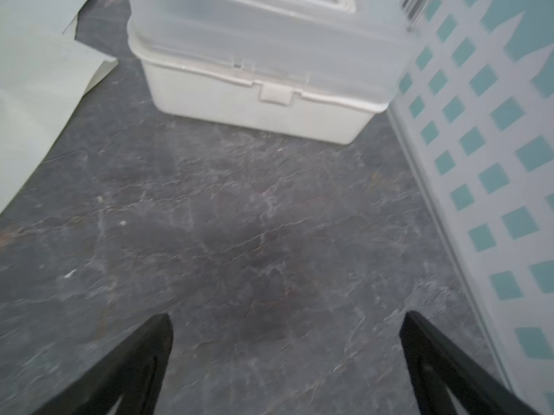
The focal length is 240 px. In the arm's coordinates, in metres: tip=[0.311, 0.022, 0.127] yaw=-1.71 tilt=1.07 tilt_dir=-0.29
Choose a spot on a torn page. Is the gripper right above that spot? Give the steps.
Torn page: at (22, 73)
Where the gripper would land: (247, 351)
Offset right in the image ≈ -0.260 m
Offset up in the image ≈ 0.230 m
Image right, in the arm's axes = (cos(yaw), sin(yaw)) = (cos(-1.71), sin(-1.71)) = (-0.139, -0.990)
Image up, in the arm's axes = (-sin(yaw), cos(yaw)) = (0.990, -0.139)
Move = offset right × image right + offset up × image up = -0.260 × (-0.139, -0.990) + 0.230 × (0.990, -0.139) = (0.264, 0.225) m
Target = tip + move = (0.311, 0.022) + (0.264, 0.225) = (0.575, 0.247) m
Length of the move = √(0.264² + 0.225²) = 0.347 m
Lined up (within 0.02 m)? 0.347 ≥ 0.02, so no
